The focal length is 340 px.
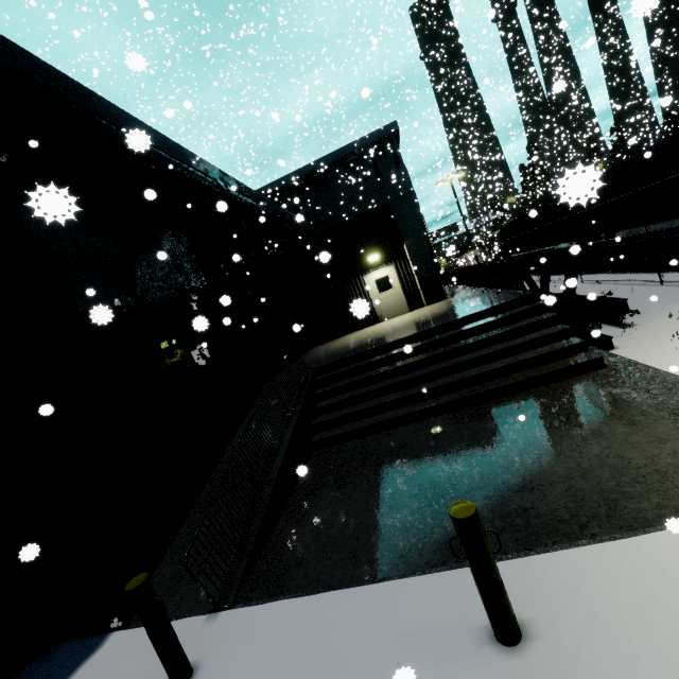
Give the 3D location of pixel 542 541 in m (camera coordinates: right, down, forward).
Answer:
(2.12, 2.11, 3.54)

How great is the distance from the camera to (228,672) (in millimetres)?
3359

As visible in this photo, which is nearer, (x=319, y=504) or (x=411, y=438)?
(x=319, y=504)

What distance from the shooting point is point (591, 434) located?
194 inches

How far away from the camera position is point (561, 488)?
4145 millimetres

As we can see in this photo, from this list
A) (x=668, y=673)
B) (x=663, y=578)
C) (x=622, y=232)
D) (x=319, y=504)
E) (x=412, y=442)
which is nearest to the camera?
(x=668, y=673)

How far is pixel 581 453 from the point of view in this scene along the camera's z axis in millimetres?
4605

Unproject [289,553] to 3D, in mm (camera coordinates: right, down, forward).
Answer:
(-724, 3072, 4879)

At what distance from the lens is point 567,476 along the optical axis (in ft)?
14.1

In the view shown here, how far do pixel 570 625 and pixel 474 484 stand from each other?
2.17 metres

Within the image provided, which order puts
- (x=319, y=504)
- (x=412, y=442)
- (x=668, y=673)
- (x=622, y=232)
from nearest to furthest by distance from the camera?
(x=668, y=673)
(x=319, y=504)
(x=412, y=442)
(x=622, y=232)

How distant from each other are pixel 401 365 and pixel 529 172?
80.3 meters

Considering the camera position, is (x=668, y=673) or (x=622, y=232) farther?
(x=622, y=232)

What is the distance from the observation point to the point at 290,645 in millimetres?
3395

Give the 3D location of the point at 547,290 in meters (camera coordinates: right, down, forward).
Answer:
(6.58, -1.56, 10.72)

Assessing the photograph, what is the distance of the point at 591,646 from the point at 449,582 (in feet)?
3.91

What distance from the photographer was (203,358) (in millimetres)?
11234

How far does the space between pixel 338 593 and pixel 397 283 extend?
13704 mm

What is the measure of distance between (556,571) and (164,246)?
12.5 metres

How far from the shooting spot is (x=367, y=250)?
15984 mm

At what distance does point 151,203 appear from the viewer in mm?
11445

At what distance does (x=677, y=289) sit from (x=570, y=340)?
5.60m

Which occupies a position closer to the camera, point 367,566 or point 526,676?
point 526,676
